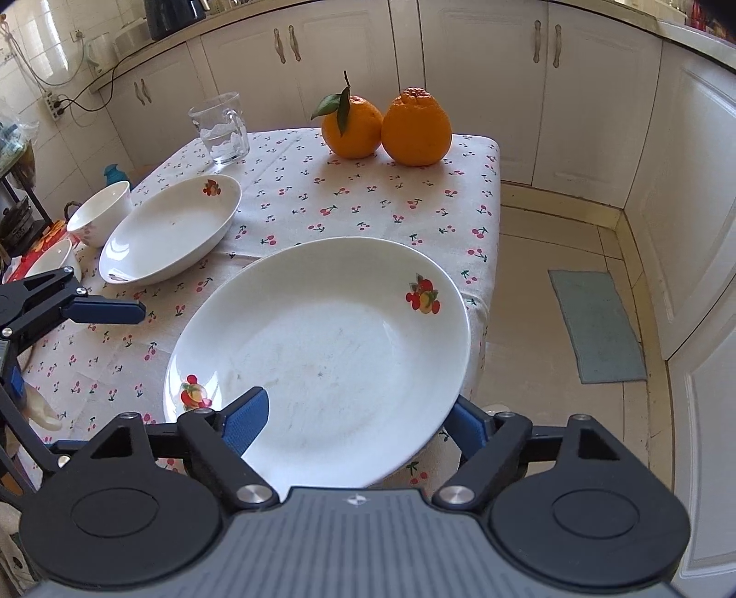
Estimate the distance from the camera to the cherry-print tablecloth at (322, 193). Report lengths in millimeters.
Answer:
Approx. 356 mm
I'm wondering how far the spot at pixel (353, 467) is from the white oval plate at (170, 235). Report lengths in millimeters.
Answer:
Approx. 350 mm
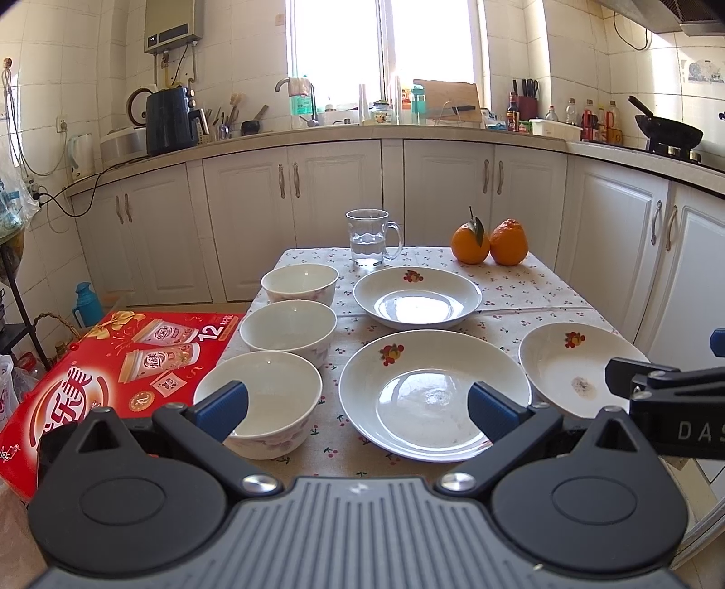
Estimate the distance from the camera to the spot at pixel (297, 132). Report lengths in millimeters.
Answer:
Approx. 1156 mm
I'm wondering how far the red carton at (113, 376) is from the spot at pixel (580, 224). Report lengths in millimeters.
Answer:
Approx. 1594 mm
